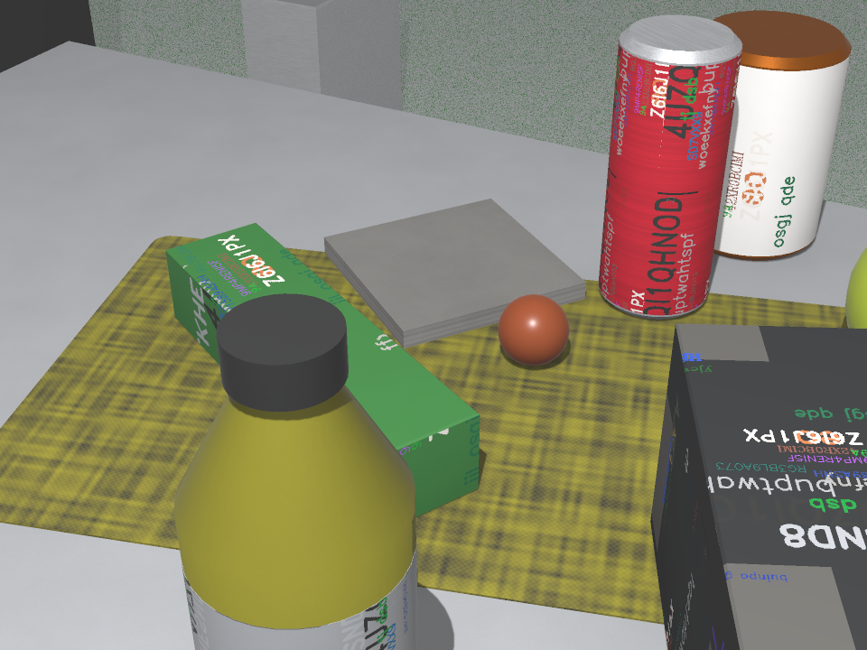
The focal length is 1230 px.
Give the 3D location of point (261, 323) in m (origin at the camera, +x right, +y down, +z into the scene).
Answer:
(-0.040, 0.000, 0.286)

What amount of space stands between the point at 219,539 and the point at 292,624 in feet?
0.090

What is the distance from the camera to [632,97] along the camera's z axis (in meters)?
0.533

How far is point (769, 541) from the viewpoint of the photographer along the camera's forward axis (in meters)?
0.330

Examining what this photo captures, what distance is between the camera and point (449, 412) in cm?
46.5

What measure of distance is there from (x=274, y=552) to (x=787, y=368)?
19.1 centimetres

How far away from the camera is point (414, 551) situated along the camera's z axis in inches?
12.52

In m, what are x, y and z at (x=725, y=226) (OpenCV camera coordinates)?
(0.149, -0.050, 0.626)

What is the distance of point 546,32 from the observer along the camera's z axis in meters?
3.111

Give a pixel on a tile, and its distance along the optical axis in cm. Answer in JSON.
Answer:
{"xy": [449, 270], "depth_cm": 60.8}

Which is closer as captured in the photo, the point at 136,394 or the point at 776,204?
the point at 136,394

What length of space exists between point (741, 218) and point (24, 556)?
0.375m

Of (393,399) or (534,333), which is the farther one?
(534,333)

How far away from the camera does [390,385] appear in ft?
1.572

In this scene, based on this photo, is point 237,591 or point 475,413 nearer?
point 237,591

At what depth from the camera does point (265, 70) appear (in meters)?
2.287

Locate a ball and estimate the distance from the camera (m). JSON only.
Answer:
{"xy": [533, 329], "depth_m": 0.536}

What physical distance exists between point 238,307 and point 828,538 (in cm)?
16.9

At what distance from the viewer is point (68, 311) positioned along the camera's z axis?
1.960 feet
